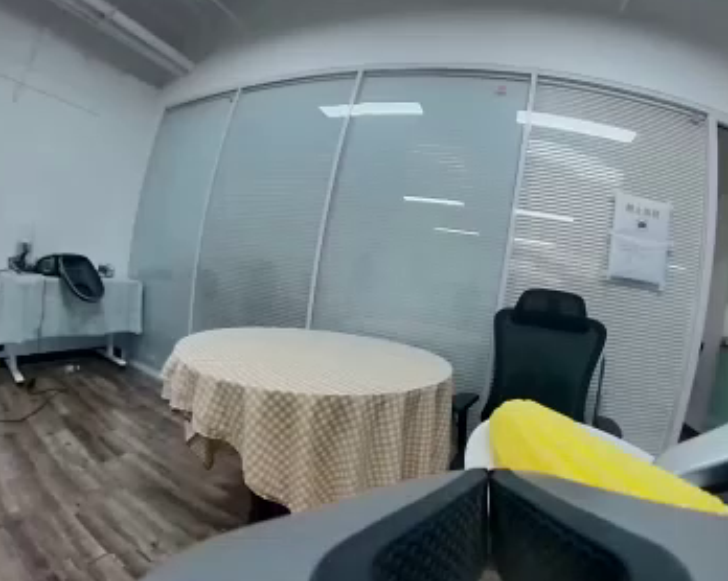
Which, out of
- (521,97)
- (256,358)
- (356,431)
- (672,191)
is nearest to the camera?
(356,431)

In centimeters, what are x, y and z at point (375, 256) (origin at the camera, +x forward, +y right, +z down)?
(182.2, 6.1, -19.5)

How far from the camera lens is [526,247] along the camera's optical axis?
144.9cm

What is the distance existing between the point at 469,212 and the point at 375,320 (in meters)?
0.79

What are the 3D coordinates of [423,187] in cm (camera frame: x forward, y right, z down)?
(172.0, 30.8, -58.1)

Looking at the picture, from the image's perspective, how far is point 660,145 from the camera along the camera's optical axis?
1141 mm

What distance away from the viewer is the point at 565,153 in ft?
4.53

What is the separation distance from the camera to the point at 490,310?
59.80 inches

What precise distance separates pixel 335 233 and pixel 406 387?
4.234 ft

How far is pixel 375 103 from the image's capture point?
189.7 centimetres

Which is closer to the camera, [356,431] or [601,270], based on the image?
[356,431]

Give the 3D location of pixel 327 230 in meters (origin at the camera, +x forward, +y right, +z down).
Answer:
(1.971, -0.224, -0.356)

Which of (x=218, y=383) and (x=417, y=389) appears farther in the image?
(x=417, y=389)

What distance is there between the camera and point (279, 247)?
2117 mm

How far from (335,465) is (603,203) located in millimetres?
1652

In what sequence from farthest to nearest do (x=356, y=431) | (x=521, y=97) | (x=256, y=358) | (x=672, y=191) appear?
1. (x=521, y=97)
2. (x=672, y=191)
3. (x=256, y=358)
4. (x=356, y=431)

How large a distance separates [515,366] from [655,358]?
790 mm

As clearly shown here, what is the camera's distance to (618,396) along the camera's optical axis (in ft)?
3.87

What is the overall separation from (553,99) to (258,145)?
6.403 feet

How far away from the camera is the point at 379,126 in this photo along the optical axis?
1.87m

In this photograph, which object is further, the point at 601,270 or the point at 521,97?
the point at 521,97

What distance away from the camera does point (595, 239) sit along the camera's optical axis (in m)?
1.29

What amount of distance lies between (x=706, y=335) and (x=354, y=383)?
75.02 inches
